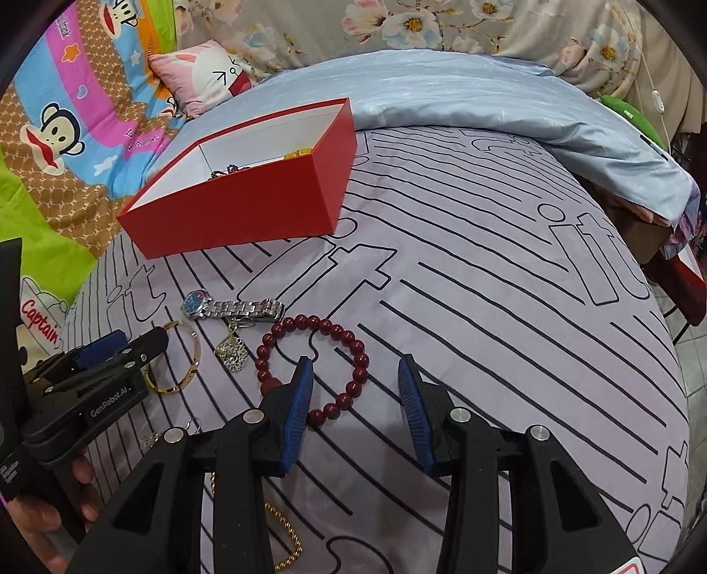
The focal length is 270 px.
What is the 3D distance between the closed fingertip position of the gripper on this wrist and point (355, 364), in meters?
0.008

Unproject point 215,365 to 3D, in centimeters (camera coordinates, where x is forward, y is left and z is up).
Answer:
(15.2, 8.7, -4.3)

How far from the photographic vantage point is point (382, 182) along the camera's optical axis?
0.234 m

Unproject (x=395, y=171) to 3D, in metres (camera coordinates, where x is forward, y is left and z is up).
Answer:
(0.242, -0.039, 0.121)

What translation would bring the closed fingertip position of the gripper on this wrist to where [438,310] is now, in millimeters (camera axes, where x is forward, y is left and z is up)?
(18, -45, 29)

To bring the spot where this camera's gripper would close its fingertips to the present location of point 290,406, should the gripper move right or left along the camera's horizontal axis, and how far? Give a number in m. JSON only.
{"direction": "left", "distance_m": 0.023}

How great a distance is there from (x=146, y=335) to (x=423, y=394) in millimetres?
180

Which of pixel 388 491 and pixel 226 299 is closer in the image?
pixel 388 491

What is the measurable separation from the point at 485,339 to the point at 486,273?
0.046 meters

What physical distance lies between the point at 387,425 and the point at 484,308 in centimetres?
8.2

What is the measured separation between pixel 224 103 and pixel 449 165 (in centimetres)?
88.6

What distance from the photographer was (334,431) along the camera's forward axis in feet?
0.392

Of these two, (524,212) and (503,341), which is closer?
(503,341)

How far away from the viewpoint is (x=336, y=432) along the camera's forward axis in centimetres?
11.9

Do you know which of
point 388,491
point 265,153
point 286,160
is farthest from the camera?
point 265,153

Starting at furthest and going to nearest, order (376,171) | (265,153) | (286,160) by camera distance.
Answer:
(265,153)
(376,171)
(286,160)

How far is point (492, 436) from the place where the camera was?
0.213 feet

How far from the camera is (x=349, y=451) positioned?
11.2 centimetres

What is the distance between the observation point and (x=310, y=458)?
11.3cm

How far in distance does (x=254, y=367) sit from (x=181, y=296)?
0.345ft

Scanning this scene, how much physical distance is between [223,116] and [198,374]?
2.103 ft

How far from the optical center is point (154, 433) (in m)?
0.127

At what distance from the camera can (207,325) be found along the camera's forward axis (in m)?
0.171

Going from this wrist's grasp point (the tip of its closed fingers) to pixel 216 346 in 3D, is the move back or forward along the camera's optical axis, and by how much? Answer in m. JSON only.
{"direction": "forward", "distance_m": 0.031}

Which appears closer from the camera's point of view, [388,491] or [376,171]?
[388,491]

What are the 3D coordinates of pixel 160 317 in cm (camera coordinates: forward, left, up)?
(18.5, 16.1, -1.7)

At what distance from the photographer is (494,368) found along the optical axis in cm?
12.1
